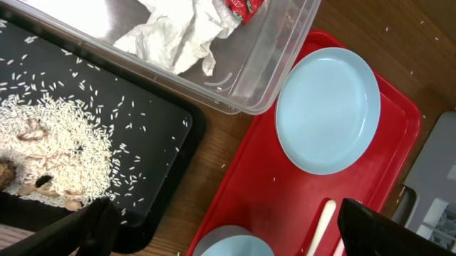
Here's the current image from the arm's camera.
[INFO] fingertip distance (the black tray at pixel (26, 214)) (inches): 11
